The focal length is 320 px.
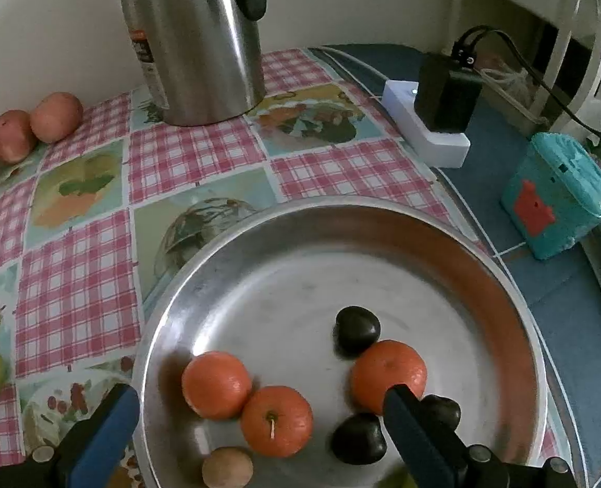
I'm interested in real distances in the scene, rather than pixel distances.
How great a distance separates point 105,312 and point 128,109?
0.277 meters

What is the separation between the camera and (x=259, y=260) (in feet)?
0.630

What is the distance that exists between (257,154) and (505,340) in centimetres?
23.3

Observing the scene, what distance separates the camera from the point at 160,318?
15.2cm

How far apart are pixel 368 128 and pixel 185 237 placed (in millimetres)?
195

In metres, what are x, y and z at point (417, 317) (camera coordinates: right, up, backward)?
(0.074, -0.043, -0.186)

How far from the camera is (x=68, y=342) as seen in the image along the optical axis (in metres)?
0.171

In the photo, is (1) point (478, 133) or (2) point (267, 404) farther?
(1) point (478, 133)

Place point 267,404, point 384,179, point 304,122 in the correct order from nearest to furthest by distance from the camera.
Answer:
1. point 267,404
2. point 384,179
3. point 304,122

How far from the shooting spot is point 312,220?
0.196m

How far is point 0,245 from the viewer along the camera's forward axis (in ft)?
0.717

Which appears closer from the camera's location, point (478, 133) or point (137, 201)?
point (137, 201)

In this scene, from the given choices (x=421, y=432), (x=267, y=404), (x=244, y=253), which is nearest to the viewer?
(x=421, y=432)

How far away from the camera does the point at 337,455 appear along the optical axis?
132 millimetres

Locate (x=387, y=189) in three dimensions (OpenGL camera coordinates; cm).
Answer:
(6.9, 4.4, -24.6)

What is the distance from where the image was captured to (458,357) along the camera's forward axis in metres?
0.171

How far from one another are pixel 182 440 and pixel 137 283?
0.368 feet

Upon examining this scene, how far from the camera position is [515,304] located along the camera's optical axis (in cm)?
15.8

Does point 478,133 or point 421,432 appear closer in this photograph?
point 421,432

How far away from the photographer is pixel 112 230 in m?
0.224

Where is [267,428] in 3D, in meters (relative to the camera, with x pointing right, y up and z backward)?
(-0.013, -0.083, -0.126)

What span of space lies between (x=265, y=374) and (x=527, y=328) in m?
0.159

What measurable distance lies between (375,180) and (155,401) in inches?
8.63
